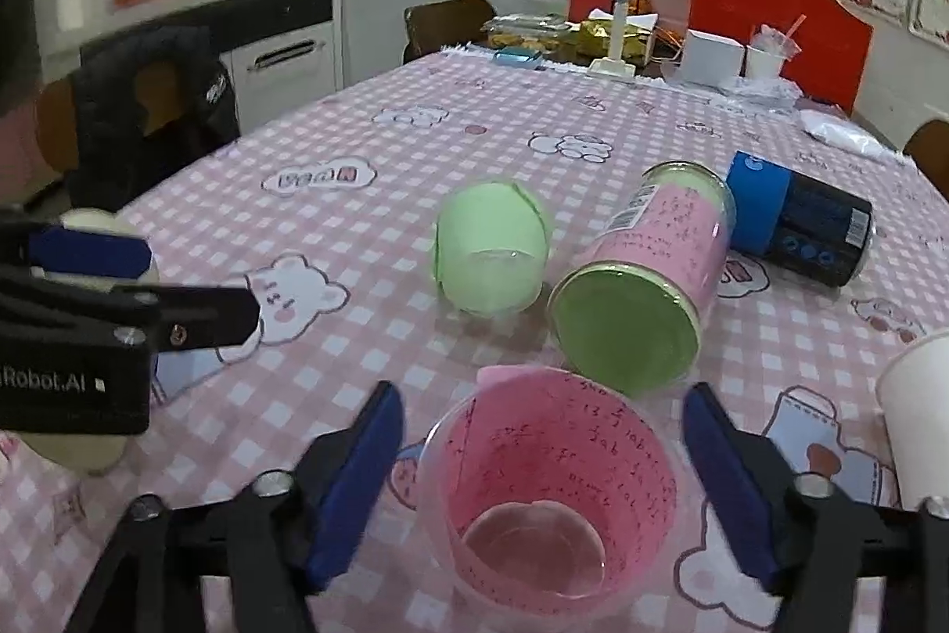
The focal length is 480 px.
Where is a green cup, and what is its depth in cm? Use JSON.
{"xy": [492, 241], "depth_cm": 22.0}
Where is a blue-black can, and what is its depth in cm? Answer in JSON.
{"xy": [800, 224], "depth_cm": 28.1}
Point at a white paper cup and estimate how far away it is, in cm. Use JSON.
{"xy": [940, 397], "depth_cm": 15.1}
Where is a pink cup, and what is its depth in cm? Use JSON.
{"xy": [548, 506], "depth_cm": 16.2}
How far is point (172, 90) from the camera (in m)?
0.736
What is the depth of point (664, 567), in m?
0.148
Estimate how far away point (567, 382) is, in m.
0.132
